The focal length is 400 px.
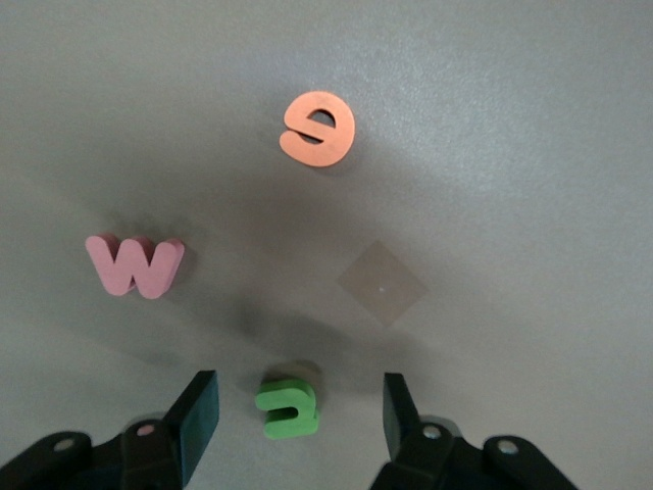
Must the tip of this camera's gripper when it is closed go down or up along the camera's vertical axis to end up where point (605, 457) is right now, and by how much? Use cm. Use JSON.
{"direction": "down", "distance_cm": 3.4}

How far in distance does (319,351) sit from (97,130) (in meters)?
0.123

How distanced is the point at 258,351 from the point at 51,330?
0.298 feet

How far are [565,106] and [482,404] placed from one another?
0.123 metres

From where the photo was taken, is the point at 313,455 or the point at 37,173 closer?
the point at 37,173

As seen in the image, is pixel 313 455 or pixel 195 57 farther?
pixel 313 455

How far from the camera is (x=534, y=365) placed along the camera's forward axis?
0.164 m

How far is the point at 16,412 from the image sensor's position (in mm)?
180

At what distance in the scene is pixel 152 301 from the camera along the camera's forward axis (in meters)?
0.164

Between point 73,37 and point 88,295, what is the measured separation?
3.91 inches

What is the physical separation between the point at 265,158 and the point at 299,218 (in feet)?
0.085

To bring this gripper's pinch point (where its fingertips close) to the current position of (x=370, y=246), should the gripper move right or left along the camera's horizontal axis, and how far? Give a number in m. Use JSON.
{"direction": "right", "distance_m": 0.027}

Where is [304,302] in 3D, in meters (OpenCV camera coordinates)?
(-0.010, 0.023, 0.161)

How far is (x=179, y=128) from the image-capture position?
147 mm

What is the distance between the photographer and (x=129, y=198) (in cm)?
15.4

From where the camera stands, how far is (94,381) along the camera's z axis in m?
0.174

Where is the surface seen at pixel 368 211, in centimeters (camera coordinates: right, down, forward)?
(1.5, -1.3, 15.2)

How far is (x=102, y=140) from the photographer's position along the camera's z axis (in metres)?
0.149

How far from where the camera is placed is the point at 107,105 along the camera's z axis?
0.146 meters

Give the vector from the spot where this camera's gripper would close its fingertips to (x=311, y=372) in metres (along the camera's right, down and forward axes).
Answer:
(0.003, -0.006, 0.005)

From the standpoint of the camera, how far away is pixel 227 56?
0.140m

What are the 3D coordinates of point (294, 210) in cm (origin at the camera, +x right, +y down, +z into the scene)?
(-1.3, -1.4, 15.3)

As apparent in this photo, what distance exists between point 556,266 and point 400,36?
0.105 m

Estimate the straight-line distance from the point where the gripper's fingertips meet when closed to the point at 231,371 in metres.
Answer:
0.033
